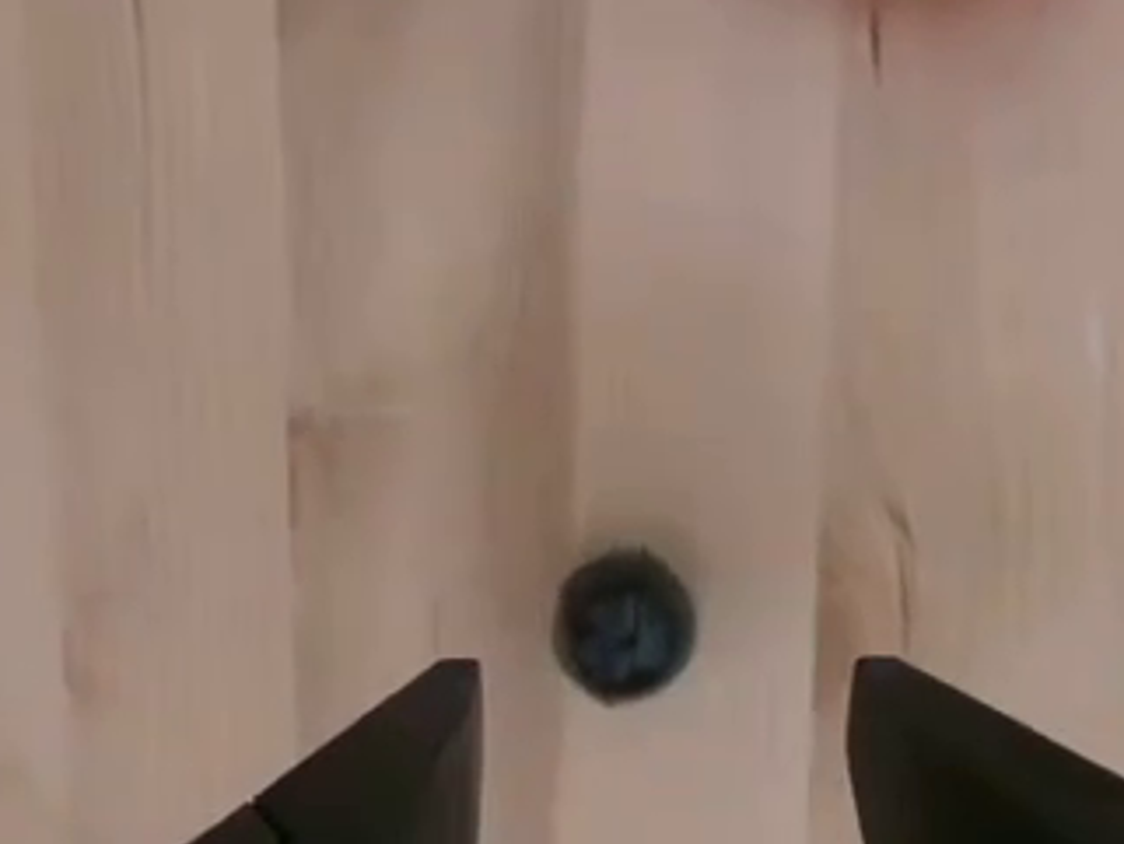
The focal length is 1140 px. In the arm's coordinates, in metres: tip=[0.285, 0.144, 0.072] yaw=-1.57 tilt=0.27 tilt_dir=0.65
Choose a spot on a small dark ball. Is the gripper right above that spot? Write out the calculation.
Small dark ball: at (628, 604)
Going straight down, the gripper lands at: (723, 560)
Gap right in the picture ≈ -0.014 m
Gap up in the picture ≈ -0.006 m
Picture right, in the arm's axes = (cos(yaw), sin(yaw)) = (cos(-1.57), sin(-1.57)) = (0.001, -1.000)
Picture up, in the arm's axes = (-sin(yaw), cos(yaw)) = (1.000, 0.001)
Move = gap right × picture right + gap up × picture up = -0.014 × (0.001, -1.000) + (-0.006) × (1.000, 0.001) = (-0.006, 0.014) m
Target = tip + move = (0.285, 0.144) + (-0.006, 0.014) = (0.279, 0.158) m
Length of the move = √((-0.006)² + 0.014²) = 0.015 m
Lined up (within 0.02 m)? 0.015 < 0.02, so yes
